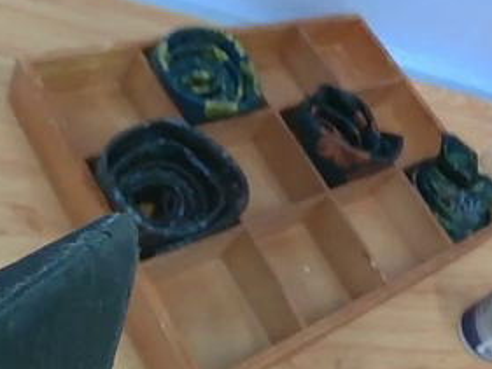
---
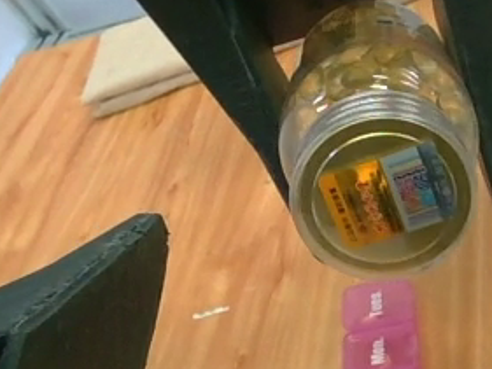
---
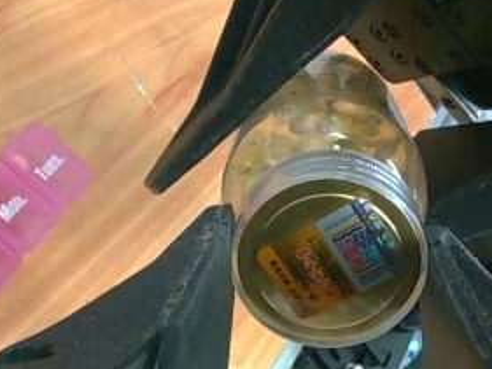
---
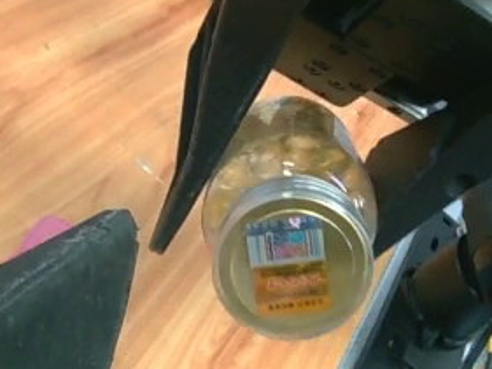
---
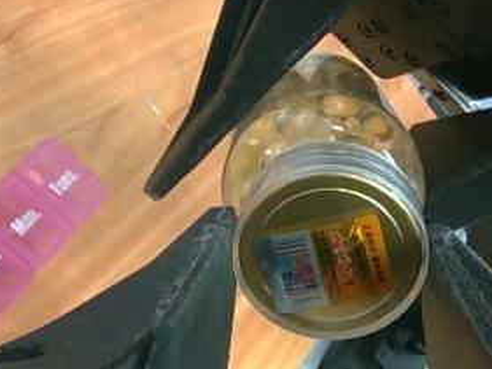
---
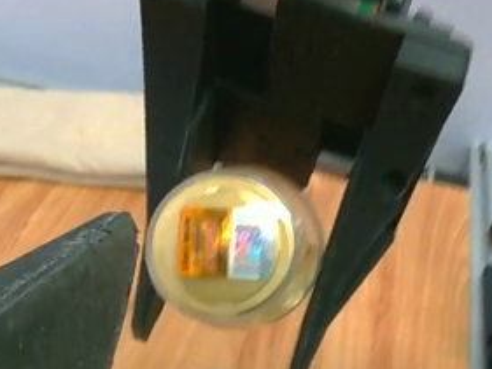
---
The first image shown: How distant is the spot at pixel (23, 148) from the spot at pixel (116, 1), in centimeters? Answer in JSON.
{"estimate_cm": 18.6}
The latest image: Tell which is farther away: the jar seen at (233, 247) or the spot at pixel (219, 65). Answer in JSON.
{"estimate": "spot at pixel (219, 65)"}
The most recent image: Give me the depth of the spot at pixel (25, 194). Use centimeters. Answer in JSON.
{"estimate_cm": 63.1}
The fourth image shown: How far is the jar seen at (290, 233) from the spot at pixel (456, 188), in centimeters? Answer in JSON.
{"estimate_cm": 6.6}
